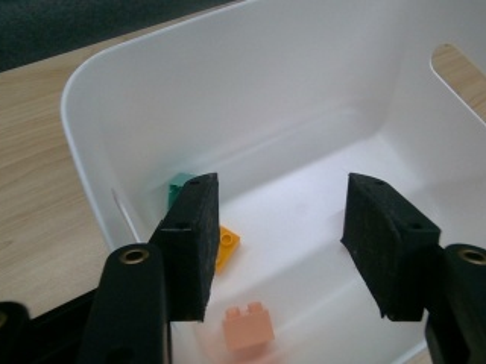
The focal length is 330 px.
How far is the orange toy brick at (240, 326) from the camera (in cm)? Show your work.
Real span ~ 3.1 cm
Opposite edges: (223, 331), (269, 320)
Span in the image = sqrt((269 - 223)**2 + (331 - 320)**2) = 47 px
Depth = focal length * real span / span in the image = 330 * 3.1 / 47 = 21.8 cm
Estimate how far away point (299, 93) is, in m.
0.288
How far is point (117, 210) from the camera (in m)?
0.167
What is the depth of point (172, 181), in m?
0.258
